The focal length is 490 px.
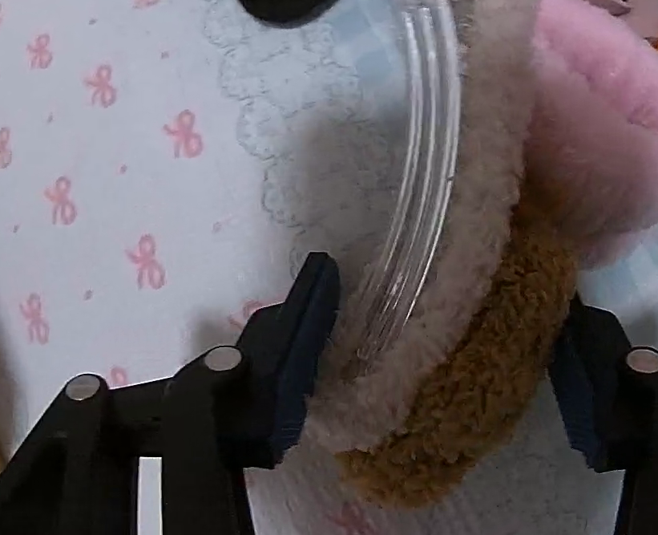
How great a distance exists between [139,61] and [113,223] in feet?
0.16

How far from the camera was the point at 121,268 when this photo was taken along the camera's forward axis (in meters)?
0.13

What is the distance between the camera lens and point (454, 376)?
8.6 centimetres

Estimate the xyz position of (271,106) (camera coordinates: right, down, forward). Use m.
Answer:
(-0.017, -0.043, 0.130)

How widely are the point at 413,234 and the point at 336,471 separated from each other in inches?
2.68

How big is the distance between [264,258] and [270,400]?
5.2 cm

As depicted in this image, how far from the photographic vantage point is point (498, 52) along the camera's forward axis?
0.230 feet

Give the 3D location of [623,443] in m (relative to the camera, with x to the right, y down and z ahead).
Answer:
(0.041, 0.029, 0.062)

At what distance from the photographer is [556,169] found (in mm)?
80

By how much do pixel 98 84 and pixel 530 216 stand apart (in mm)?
129

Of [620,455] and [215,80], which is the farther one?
[215,80]

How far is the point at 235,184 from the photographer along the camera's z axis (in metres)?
0.13

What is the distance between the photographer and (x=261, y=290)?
0.12 metres

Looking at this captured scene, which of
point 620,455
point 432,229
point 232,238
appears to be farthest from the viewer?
point 232,238

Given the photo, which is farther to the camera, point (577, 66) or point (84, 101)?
point (84, 101)

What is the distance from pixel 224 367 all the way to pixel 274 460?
0.060ft

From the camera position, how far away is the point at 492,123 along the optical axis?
73mm

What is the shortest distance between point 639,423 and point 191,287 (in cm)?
10.5

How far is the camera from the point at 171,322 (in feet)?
0.41

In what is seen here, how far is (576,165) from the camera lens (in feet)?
0.26

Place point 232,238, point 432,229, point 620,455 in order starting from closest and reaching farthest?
point 620,455
point 432,229
point 232,238

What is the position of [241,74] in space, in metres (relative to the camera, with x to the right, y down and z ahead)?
(-0.026, -0.053, 0.132)

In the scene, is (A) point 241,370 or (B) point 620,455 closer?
(B) point 620,455
